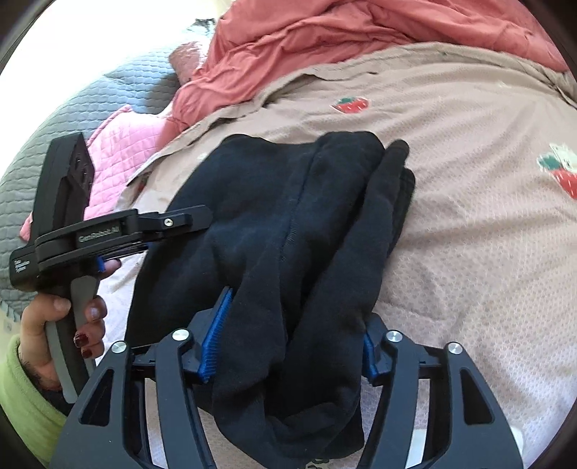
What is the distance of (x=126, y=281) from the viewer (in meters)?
0.315

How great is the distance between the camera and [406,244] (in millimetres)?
139

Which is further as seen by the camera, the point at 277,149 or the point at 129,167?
the point at 129,167

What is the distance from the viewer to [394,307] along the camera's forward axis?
12.3 cm

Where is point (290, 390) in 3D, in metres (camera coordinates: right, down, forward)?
(0.001, 0.061, 0.073)

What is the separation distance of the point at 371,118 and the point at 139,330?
316mm

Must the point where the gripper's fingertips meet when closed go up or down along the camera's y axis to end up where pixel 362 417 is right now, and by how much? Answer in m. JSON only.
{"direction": "down", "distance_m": 0.068}

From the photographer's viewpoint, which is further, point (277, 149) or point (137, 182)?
point (137, 182)

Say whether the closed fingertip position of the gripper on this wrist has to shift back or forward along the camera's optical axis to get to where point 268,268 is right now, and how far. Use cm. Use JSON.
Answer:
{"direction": "back", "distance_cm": 4.0}

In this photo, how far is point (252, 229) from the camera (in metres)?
0.126

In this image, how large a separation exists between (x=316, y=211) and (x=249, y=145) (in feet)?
0.442

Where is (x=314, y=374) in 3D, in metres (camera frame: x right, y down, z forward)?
(0.011, 0.053, 0.073)

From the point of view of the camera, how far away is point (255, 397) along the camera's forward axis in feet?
0.206

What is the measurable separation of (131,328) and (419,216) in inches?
9.40

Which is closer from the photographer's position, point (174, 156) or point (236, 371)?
point (236, 371)

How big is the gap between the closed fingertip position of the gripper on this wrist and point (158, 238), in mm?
95

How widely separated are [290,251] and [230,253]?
3.9cm

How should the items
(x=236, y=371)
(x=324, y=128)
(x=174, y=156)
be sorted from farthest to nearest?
(x=174, y=156) → (x=324, y=128) → (x=236, y=371)

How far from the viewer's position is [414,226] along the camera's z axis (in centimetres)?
14.2

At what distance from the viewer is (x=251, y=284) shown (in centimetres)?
8.7

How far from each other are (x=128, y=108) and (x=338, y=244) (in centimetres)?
108.6

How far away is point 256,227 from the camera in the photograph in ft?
0.411

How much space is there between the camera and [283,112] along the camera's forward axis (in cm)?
34.3

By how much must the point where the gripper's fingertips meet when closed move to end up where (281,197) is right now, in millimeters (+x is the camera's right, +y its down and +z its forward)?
(-4, -61, 6)

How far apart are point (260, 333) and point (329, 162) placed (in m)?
0.101

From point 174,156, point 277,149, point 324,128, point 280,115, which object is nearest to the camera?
point 277,149

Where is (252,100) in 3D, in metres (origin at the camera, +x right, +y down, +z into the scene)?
(-0.077, -0.308, 0.426)
